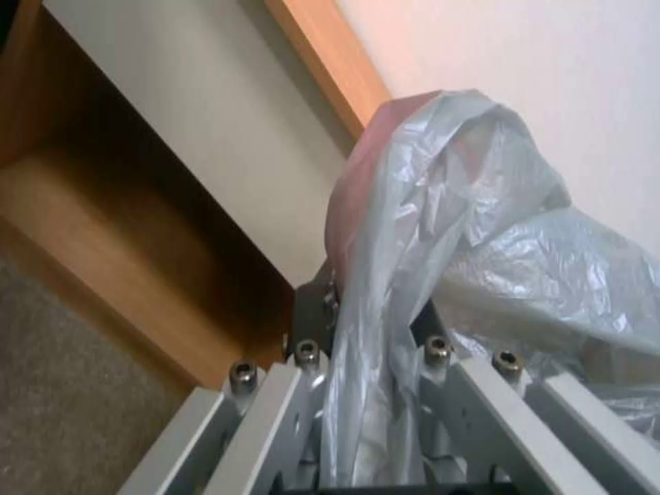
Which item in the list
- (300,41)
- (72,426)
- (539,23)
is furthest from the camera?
(539,23)

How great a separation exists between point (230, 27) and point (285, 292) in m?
0.38

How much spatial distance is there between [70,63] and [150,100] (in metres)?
0.15

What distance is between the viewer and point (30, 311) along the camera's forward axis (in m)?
0.41

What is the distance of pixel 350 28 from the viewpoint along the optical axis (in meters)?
0.56

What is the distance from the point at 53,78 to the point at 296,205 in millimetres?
297

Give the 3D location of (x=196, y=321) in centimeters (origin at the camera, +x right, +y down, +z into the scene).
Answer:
(-21.6, 8.6, 53.8)

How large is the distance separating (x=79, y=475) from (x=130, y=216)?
0.27m

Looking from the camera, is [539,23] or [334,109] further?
[539,23]

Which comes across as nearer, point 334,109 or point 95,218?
point 334,109

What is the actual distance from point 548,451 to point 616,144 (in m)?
0.71

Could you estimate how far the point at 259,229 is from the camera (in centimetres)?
37.2

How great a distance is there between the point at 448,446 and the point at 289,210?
28.2 centimetres

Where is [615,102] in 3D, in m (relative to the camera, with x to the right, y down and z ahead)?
(0.476, -0.186, 0.552)

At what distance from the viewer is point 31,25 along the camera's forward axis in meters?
0.29

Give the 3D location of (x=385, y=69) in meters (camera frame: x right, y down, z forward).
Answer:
(0.096, -0.239, 0.585)

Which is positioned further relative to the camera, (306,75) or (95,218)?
(95,218)

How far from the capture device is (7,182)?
399 mm

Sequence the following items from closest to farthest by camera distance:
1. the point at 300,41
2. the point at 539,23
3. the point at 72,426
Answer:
the point at 300,41
the point at 72,426
the point at 539,23

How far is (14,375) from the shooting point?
38.3 cm

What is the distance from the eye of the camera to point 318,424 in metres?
0.10

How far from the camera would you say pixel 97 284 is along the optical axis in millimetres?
438

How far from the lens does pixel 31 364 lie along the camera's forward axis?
399mm
